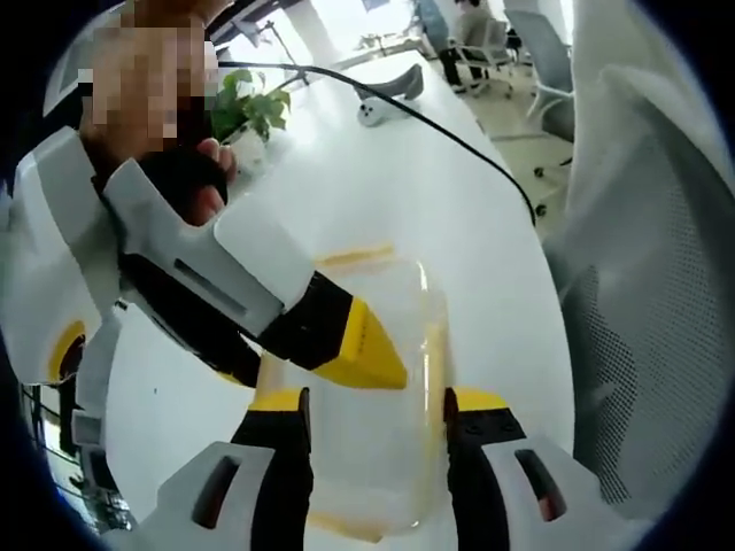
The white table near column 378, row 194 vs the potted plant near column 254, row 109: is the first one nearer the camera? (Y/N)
Y.
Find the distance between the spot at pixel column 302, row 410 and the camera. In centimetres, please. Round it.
Approx. 9 centimetres.
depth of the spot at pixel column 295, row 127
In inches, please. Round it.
Approx. 25 inches.
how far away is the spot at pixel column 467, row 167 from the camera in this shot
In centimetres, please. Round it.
Approx. 28 centimetres.
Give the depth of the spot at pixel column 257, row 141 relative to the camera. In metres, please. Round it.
Approx. 0.48 metres.
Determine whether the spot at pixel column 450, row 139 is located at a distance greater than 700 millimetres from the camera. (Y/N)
N.
